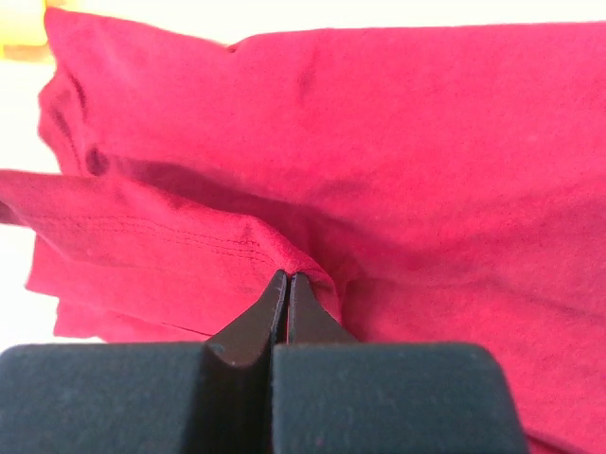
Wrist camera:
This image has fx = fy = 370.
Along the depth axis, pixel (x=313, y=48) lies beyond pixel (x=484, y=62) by 3.0 centimetres.
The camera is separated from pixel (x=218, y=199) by 21.8 centimetres.
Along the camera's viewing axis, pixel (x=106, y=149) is 24.9 centimetres out.
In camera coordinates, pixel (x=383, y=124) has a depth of 16.3 centimetres.
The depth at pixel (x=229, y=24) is 19.2 centimetres.
